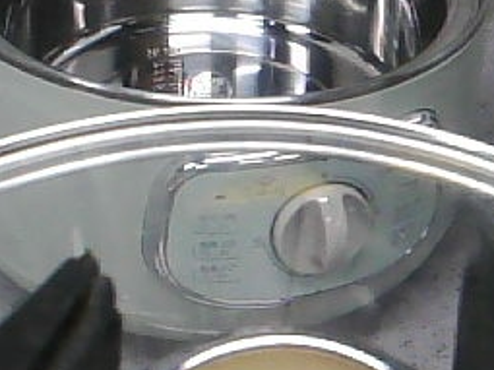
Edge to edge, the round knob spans 3.7 centimeters.
